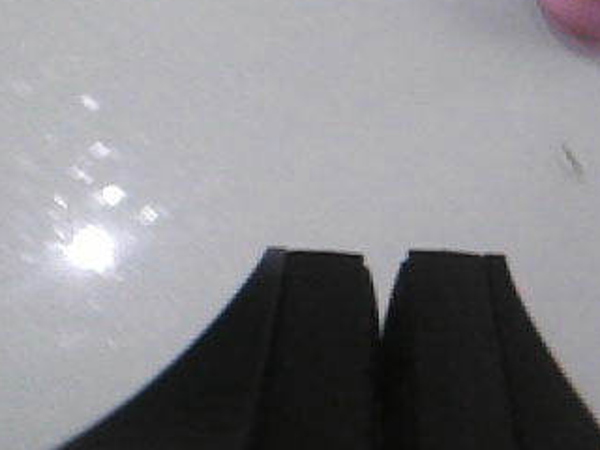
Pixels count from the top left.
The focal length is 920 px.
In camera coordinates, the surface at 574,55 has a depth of 42 cm.
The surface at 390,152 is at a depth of 41 cm.
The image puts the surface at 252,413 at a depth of 8 cm.
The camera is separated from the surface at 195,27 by 45 cm.
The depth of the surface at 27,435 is 37 cm.
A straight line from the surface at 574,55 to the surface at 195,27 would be 19 cm long.
